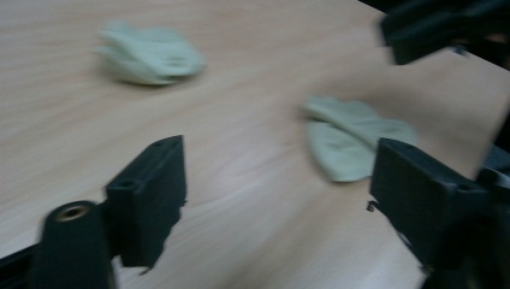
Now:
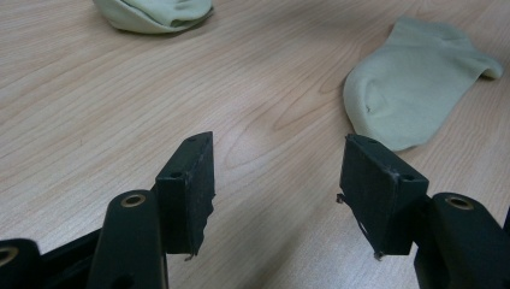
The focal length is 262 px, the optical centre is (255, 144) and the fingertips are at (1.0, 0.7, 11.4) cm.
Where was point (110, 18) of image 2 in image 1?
[110, 69]
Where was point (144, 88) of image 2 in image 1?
[132, 131]
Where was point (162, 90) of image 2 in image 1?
[148, 133]
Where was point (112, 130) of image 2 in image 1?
[97, 166]
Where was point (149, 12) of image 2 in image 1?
[145, 67]
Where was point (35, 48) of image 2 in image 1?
[41, 93]
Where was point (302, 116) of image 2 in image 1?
[272, 160]
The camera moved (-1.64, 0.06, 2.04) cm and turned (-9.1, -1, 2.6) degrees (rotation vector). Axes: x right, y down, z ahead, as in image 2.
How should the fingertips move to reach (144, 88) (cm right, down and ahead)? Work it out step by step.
Match in image 1: (132, 131)
Lens distortion: small, but the parallax is too slight for a reliable depth
Depth by eye ≈ 16.3 cm
Right of the camera = (x - centre x) · depth / focal length = (144 - 255) · 16.3 / 262 = -6.9 cm
Down from the camera = (y - centre y) · depth / focal length = (88 - 144) · 16.3 / 262 = -3.5 cm
From the fingertips = (right, down, depth) - fingertips = (-6.9, -3.5, 16.3) - (1.0, 0.7, 11.4) = (-7.9, -4.2, 4.9) cm
Between the fingers? no
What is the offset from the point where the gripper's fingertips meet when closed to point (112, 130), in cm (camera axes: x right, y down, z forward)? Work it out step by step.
Match in image 1: (97, 166)
Lens distortion: small
Without the rotation = (97, 166) rotated by (9.1, 1, -2.6) degrees = (104, 131)
Disparity in x = 104 - 112 = -8 px, too small to triangulate
Depth by eye ≈ 14.2 cm
Right of the camera = (x - centre x) · depth / focal length = (112 - 255) · 14.2 / 262 = -7.8 cm
Down from the camera = (y - centre y) · depth / focal length = (130 - 144) · 14.2 / 262 = -0.8 cm
From the fingertips = (right, down, depth) - fingertips = (-7.8, -0.8, 14.2) - (1.0, 0.7, 11.4) = (-8.8, -1.5, 2.8) cm
Between the fingers? no
